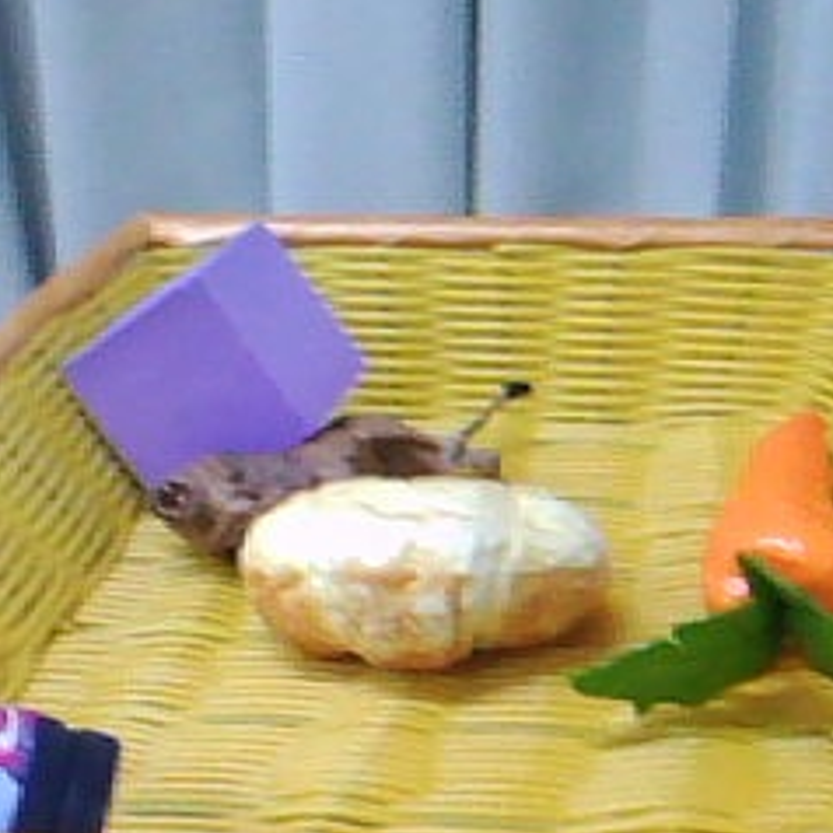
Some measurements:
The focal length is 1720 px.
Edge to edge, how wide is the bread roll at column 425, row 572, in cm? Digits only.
4.7

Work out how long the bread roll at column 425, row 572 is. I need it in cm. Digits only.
9.4

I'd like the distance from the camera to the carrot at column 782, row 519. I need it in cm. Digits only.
44.3

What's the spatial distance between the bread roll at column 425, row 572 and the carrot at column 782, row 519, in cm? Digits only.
9.6

